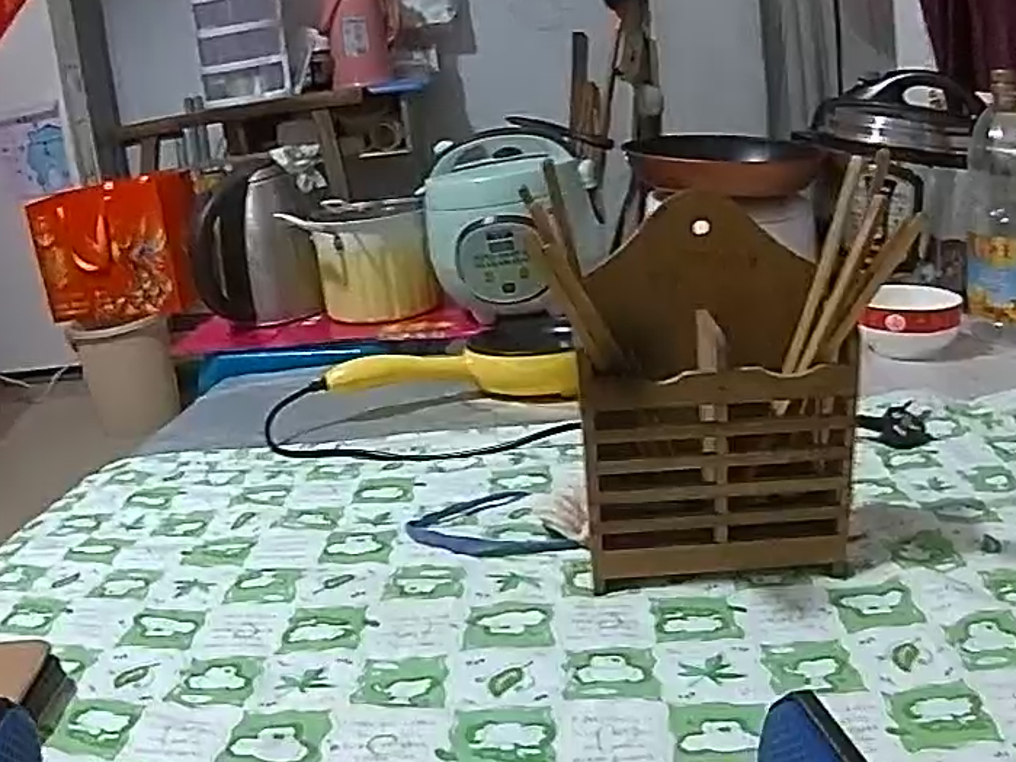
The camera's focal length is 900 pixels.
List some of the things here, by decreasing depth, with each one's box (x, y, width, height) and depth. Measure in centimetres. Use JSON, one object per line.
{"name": "silver electric kettle", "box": [192, 159, 131, 167], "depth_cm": 117.9}
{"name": "red and white bowl", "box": [860, 284, 105, 75], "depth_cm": 76.2}

